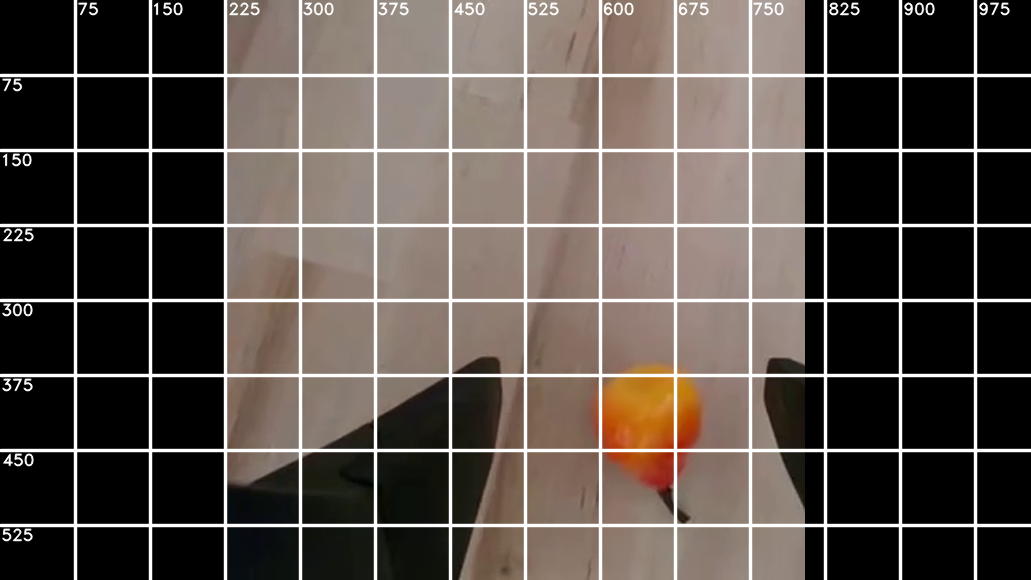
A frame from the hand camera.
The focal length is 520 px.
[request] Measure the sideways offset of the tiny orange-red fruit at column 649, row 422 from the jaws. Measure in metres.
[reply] 0.005 m to the right
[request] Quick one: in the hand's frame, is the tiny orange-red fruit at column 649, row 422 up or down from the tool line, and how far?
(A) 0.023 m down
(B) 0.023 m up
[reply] A
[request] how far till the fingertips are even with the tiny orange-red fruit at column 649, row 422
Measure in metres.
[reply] 0.020 m
